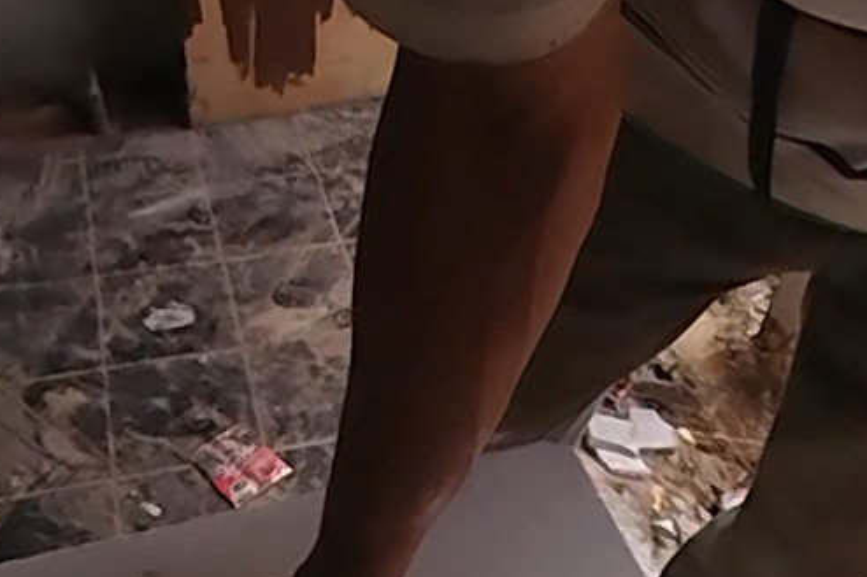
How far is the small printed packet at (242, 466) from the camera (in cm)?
130.5
